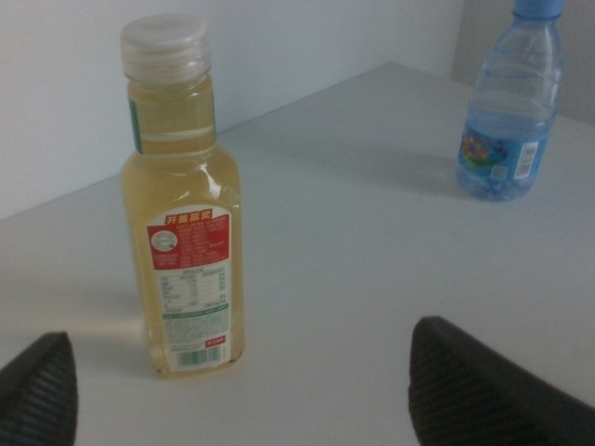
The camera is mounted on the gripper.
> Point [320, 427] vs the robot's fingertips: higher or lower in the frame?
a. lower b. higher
a. lower
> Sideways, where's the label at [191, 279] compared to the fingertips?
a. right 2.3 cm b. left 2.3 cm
b. left 2.3 cm
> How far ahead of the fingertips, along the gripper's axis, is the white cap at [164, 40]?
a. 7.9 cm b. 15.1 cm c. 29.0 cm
b. 15.1 cm
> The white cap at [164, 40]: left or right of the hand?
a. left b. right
a. left
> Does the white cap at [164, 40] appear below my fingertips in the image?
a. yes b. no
b. no
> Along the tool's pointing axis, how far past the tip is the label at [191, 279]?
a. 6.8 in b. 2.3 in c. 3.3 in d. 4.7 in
a. 6.8 in
